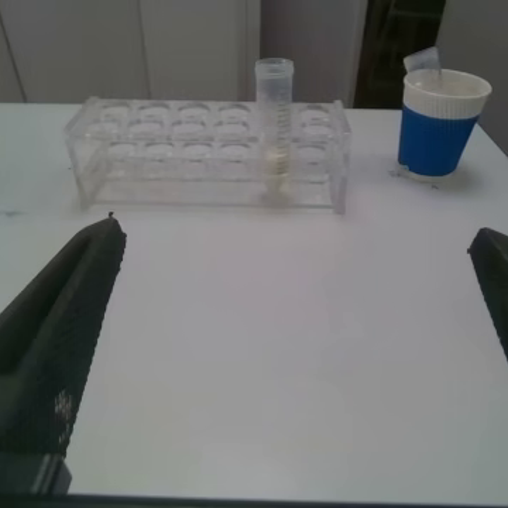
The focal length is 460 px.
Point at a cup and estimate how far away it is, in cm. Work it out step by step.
Pixel: (446, 93)
Opposite edges: (440, 178), (448, 70)
Apparent size = √((448 − 440)² + (178 − 70)²) = 108 px
Actual size ≈ 10.2 cm
Depth = focal length × actual size / apparent size = 460 × 10.2 / 108 = 43.4 cm
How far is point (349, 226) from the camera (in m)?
0.400
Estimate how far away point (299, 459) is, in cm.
23.9
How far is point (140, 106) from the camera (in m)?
0.427
